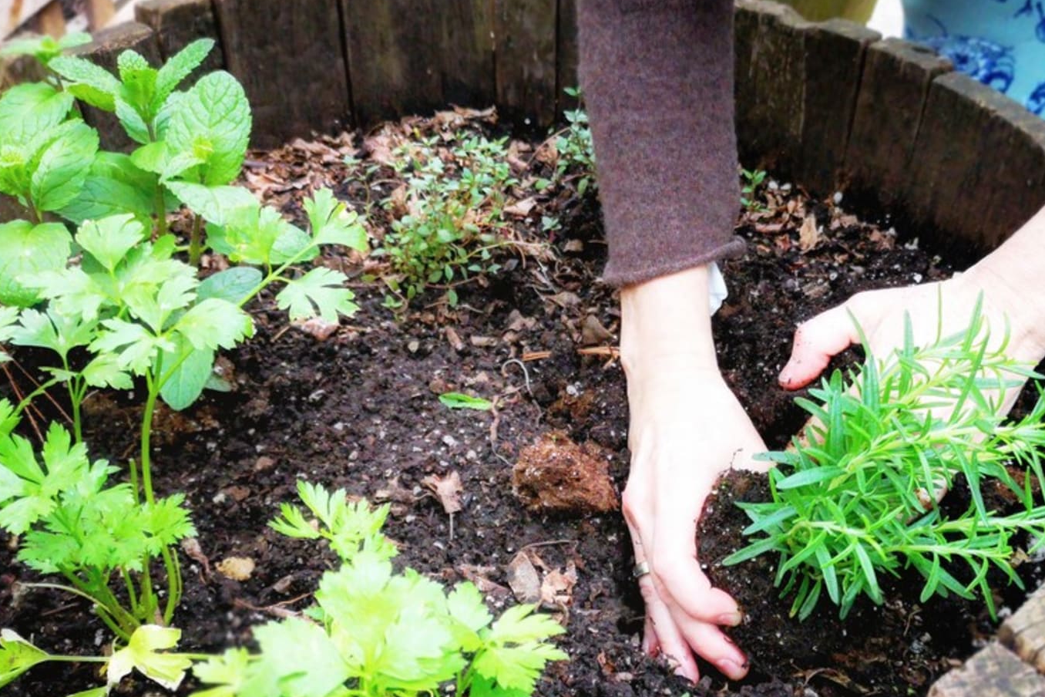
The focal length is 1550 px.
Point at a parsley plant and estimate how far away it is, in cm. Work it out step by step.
Location: (373, 688)
Edge pixels: (195, 673), (529, 694)
Span in pixels = sqrt((529 - 195)**2 + (694 - 673)**2) = 335 px
True span ~ 13.0 cm
Distance = focal length * true span / span in pixels = 1550 * 13.0 / 335 = 60.1 cm
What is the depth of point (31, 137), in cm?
80.2
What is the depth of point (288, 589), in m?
0.820
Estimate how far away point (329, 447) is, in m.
0.917
